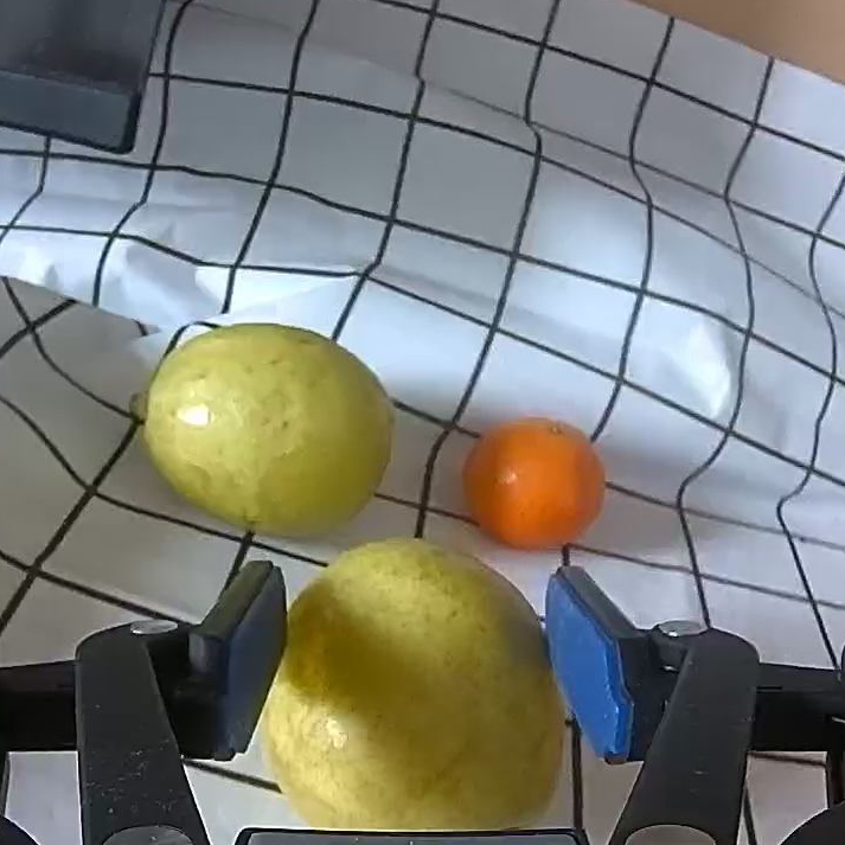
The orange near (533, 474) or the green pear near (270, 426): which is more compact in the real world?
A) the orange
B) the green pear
A
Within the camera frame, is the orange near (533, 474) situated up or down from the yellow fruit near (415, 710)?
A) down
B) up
B
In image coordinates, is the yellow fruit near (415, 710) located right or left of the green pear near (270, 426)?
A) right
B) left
A
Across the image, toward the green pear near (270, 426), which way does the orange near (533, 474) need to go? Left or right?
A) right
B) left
B
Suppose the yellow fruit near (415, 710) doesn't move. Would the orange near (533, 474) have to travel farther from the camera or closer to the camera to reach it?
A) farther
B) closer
B
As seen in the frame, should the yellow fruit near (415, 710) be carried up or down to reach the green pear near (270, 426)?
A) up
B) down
A
